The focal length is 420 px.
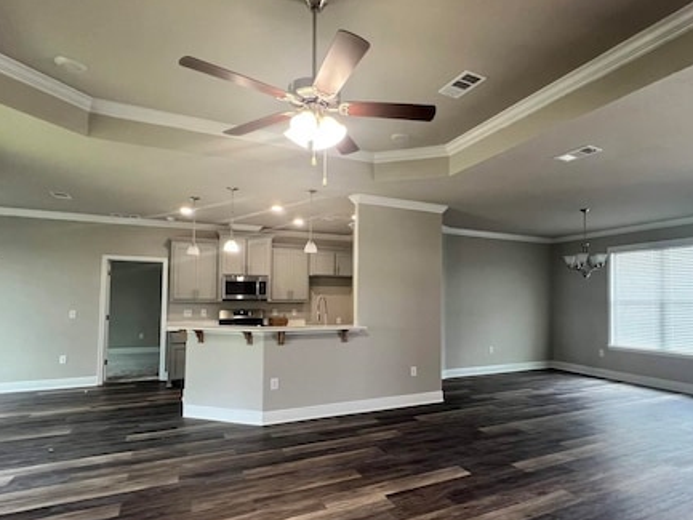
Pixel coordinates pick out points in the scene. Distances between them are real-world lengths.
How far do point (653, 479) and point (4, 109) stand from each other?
5416 mm

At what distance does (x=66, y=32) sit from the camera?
281 centimetres

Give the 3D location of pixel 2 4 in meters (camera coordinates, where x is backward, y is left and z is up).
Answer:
(-2.61, 1.81, 1.36)

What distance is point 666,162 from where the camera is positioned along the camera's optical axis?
3598 millimetres

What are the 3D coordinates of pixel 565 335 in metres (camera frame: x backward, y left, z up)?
(-7.78, -4.43, -1.53)

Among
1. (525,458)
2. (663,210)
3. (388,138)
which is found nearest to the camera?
(525,458)

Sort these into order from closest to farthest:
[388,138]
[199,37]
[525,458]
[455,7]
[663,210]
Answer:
[455,7]
[199,37]
[525,458]
[388,138]
[663,210]

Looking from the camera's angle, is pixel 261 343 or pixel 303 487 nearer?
pixel 303 487

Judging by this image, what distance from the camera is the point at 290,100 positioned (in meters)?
2.30

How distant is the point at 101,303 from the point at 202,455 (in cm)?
432

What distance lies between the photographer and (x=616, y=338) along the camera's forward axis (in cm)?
678

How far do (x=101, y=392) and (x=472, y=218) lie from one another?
242 inches

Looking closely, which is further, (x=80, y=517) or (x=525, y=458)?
(x=525, y=458)

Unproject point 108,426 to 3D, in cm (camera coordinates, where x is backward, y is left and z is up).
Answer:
(-480, 254, -184)

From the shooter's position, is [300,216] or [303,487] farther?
[300,216]

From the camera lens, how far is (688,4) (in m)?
2.08

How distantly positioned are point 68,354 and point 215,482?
16.2ft

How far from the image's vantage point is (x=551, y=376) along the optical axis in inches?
279

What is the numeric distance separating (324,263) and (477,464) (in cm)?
534

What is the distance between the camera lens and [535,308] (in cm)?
808

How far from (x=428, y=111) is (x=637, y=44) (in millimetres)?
1390

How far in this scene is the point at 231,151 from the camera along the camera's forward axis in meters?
4.05

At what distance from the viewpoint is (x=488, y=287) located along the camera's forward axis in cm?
776
